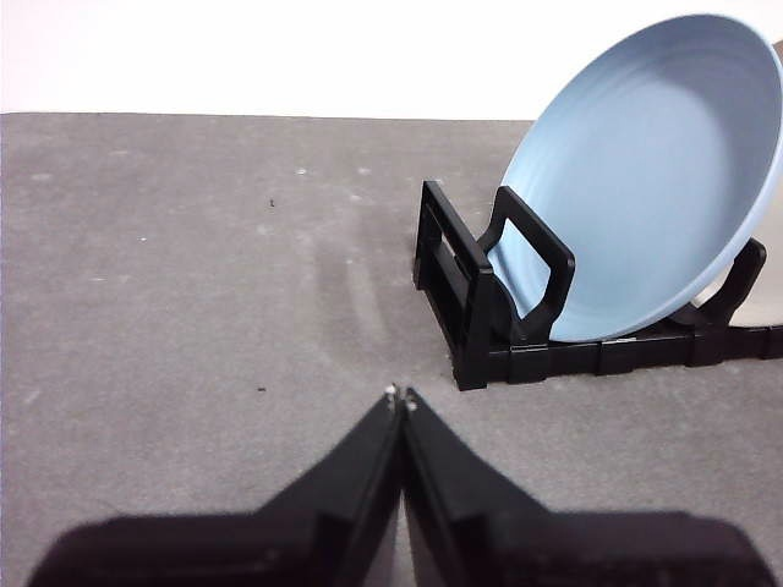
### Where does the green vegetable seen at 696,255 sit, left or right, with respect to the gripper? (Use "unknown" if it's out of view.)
unknown

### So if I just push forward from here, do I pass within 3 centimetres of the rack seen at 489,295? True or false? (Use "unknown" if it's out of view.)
False.

